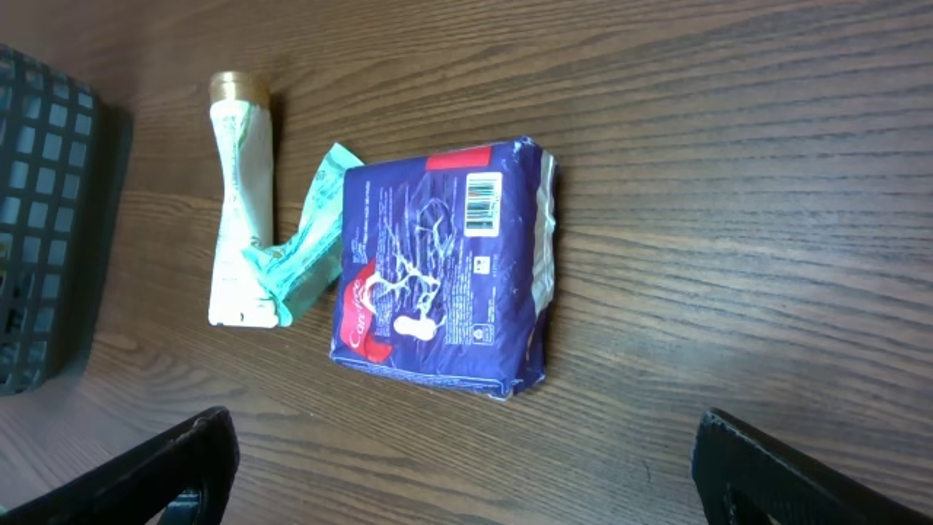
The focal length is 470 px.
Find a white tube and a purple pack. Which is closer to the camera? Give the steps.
White tube: pixel (241, 306), depth ≈ 35.7 cm
Purple pack: pixel (445, 290), depth ≈ 24.4 cm
Depths: 24.4 < 35.7
Closer to the camera: purple pack
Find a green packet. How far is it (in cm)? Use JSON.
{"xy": [296, 267], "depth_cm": 33.2}
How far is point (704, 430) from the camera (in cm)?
9.1
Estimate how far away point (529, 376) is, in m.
0.251
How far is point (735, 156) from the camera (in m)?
0.240
